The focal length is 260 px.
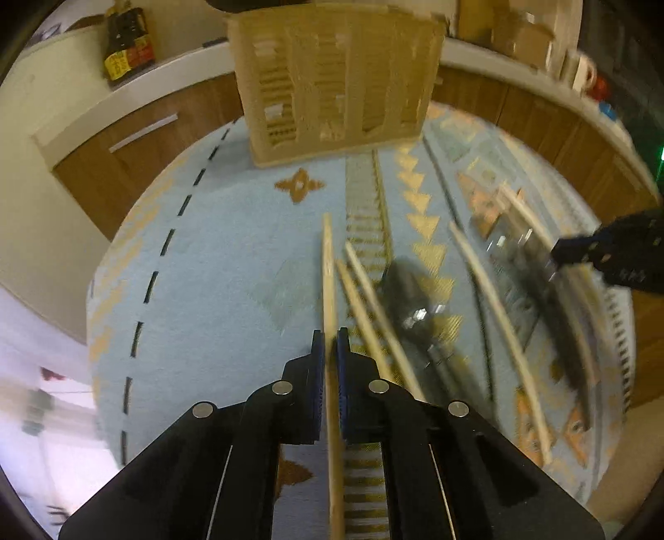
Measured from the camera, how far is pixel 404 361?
0.130 meters

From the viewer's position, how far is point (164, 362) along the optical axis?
13.0cm

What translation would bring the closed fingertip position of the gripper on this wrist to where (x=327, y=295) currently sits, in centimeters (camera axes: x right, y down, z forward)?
(-0.3, -2.3, 1.9)

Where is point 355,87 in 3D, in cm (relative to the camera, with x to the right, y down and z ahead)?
(2.0, -15.7, 17.1)

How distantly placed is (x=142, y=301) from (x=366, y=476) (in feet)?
0.610

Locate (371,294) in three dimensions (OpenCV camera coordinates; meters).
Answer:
(0.024, 0.011, 0.152)

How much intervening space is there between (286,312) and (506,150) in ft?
1.150

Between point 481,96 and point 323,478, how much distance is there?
2.259ft

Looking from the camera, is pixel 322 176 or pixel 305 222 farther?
pixel 322 176

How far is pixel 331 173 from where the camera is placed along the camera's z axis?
21.2 cm

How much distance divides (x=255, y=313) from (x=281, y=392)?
0.086 metres

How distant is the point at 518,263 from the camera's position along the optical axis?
168 millimetres

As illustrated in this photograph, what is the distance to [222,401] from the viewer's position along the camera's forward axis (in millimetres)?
121

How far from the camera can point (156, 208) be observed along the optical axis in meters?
0.197

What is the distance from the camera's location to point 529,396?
4.52 inches

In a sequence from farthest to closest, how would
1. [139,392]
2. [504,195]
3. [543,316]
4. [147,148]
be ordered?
1. [147,148]
2. [504,195]
3. [543,316]
4. [139,392]

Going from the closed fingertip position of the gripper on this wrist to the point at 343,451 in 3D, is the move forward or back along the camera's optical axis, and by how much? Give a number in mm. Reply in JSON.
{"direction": "back", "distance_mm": 21}

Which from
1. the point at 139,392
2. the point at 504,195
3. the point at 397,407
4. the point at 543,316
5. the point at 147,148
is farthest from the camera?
the point at 147,148

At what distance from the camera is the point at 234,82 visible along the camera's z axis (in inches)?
11.16

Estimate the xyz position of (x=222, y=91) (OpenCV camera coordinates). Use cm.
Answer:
(-16.8, -28.2, 28.9)

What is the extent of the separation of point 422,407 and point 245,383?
10.1 centimetres

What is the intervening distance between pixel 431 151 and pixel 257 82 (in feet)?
0.619

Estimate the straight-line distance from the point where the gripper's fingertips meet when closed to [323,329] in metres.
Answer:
0.011

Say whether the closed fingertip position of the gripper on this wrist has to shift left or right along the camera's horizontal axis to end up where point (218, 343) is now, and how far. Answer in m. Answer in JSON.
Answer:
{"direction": "left", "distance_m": 0.067}

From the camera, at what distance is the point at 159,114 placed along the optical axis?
27.3 cm

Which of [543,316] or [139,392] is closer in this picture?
[139,392]

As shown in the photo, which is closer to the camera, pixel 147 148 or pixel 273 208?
pixel 273 208
